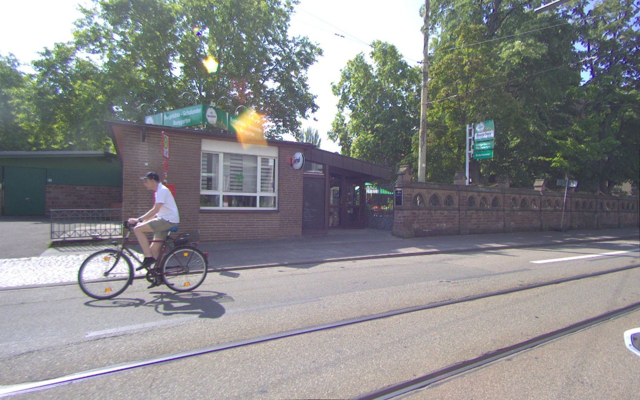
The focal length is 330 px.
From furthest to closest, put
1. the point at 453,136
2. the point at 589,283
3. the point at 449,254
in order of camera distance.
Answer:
the point at 453,136 → the point at 449,254 → the point at 589,283

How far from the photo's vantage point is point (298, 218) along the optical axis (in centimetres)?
1232

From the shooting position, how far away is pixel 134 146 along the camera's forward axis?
9592 millimetres

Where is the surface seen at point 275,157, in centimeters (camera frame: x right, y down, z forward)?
(-174, -160, 1209)

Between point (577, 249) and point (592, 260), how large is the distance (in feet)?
10.2

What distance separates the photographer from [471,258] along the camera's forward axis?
30.4 feet

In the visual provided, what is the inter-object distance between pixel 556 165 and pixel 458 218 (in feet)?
65.8

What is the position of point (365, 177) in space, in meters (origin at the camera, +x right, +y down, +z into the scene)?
(2.05, -1.15, 15.45)

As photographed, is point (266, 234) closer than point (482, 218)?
Yes

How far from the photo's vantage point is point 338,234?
12622mm

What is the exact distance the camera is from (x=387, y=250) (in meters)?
10.0

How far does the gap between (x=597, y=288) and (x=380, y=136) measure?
112 feet

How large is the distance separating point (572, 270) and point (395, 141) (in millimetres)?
31489

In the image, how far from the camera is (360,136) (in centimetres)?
3878

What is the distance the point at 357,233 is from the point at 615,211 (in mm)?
22803

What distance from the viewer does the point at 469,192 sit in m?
15.7

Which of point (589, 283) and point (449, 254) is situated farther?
point (449, 254)

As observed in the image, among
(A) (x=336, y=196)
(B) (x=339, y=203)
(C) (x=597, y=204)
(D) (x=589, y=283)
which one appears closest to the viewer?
(D) (x=589, y=283)

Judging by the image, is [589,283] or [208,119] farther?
[208,119]

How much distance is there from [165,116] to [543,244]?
15.0m

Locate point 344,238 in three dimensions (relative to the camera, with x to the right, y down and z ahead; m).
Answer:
(0.80, 1.26, 12.09)

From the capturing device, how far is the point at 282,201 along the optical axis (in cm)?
1198

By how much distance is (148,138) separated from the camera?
9.74 metres
